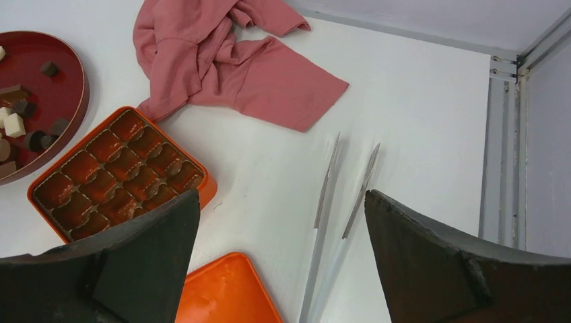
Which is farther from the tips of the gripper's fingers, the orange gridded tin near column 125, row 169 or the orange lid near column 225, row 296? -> The orange gridded tin.
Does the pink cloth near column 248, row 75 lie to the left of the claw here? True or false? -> True.
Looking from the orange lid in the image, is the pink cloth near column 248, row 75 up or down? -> Up.
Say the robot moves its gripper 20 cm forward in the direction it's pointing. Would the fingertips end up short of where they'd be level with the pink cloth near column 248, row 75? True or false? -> True.
